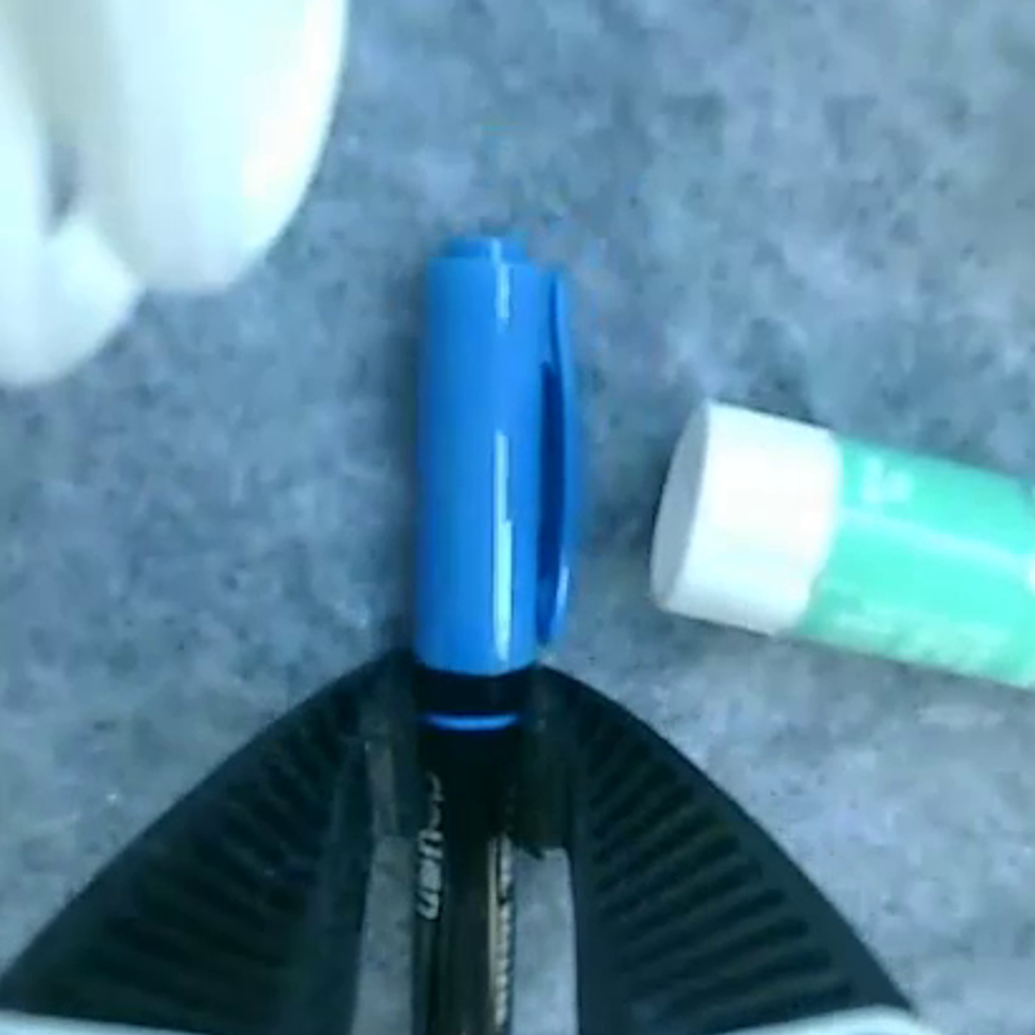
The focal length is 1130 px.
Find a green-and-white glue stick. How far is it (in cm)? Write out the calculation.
Location: (804, 530)
Edges: (974, 674), (1019, 482)
Apparent size = √((1019 − 974)² + (674 − 482)²) = 197 px
Real size ≈ 1.8 cm
Depth = focal length × real size / apparent size = 1130 × 1.8 / 197 = 10.3 cm
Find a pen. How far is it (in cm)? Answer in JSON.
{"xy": [497, 366], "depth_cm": 10.6}
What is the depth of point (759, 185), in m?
0.109
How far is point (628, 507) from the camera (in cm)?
11.5
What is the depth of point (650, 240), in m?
0.110
